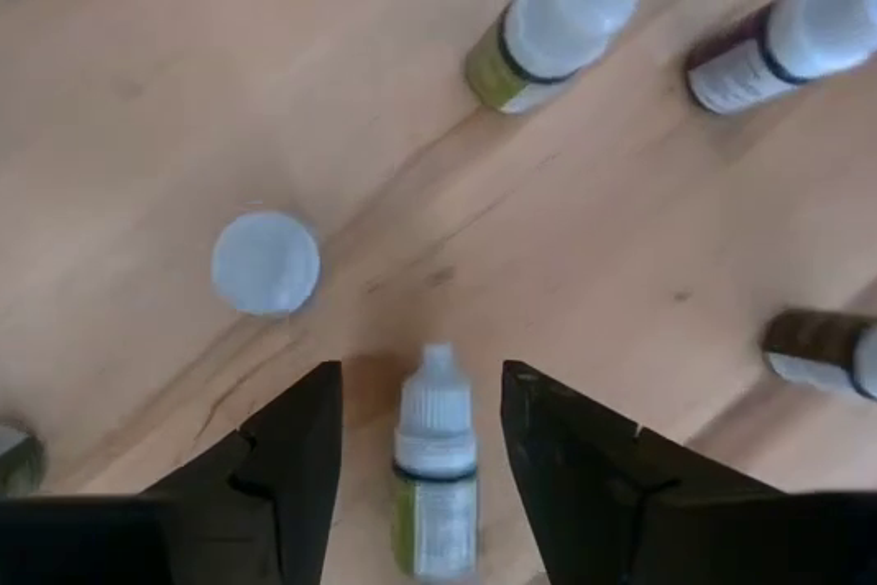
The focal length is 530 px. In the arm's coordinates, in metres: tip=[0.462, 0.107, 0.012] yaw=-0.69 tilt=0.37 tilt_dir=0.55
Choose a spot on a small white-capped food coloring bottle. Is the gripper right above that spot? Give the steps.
Small white-capped food coloring bottle: pixel (431, 462)
Going straight down, the gripper lands at: (425, 379)
Offset right in the image ~ 0.001 m
Offset up in the image ~ -0.016 m
Image right, in the arm's axes = (cos(yaw), sin(yaw)) = (cos(-0.69), sin(-0.69)) = (0.771, -0.637)
Image up, in the arm's axes = (-sin(yaw), cos(yaw)) = (0.637, 0.771)
Move = offset right * image right + offset up * image up = 0.001 * (0.771, -0.637) + (-0.016) * (0.637, 0.771) = (-0.009, -0.013) m
Target = tip + move = (0.462, 0.107) + (-0.009, -0.013) = (0.453, 0.094) m
Distance to move = sqrt((-0.009)**2 + (-0.013)**2) = 0.016 m
Lined up (within 0.02 m)? 0.016 < 0.02, so yes
